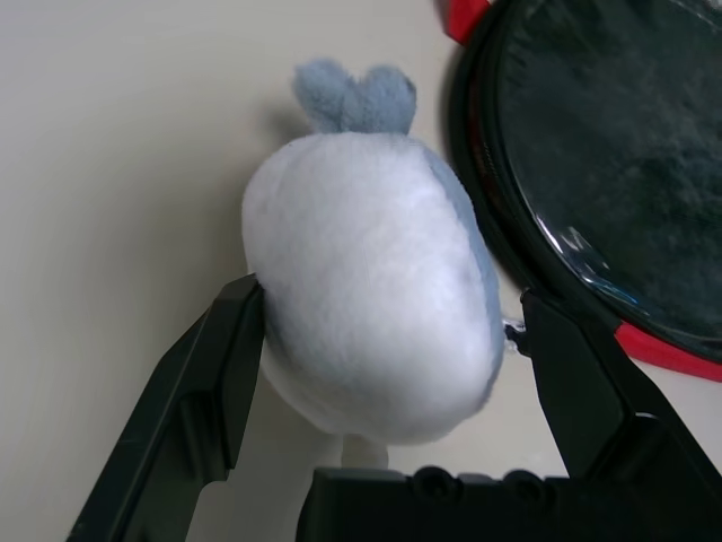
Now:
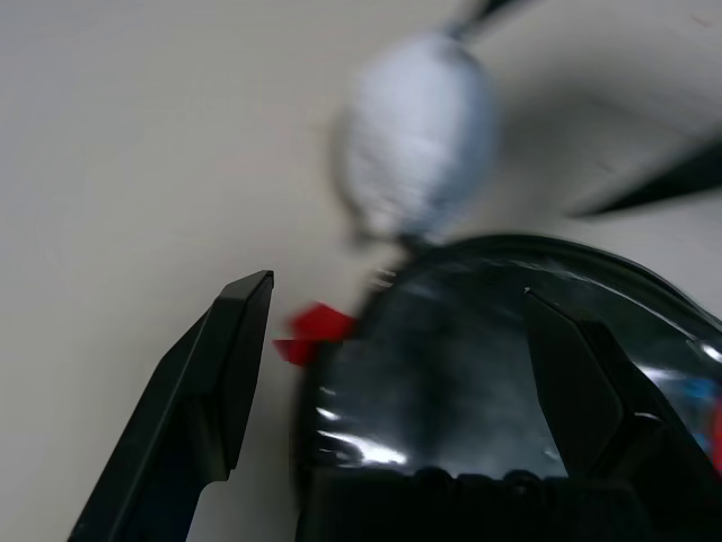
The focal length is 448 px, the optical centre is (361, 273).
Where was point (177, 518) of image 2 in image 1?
on the gripper
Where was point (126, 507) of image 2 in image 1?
on the gripper
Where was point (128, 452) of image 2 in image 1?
on the gripper
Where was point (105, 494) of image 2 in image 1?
on the gripper
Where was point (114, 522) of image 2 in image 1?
on the gripper
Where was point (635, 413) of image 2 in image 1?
on the gripper
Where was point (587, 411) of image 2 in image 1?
on the gripper
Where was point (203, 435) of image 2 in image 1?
on the gripper
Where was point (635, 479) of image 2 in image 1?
on the gripper
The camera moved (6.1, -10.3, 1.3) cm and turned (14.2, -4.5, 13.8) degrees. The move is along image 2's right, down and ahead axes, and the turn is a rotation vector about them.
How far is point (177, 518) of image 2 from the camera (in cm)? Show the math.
Match in image 1: it moves with the camera, so can't triangulate
Depth ≈ 7.3 cm
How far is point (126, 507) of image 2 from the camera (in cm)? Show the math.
Match in image 1: it moves with the camera, so can't triangulate
Depth ≈ 5.8 cm
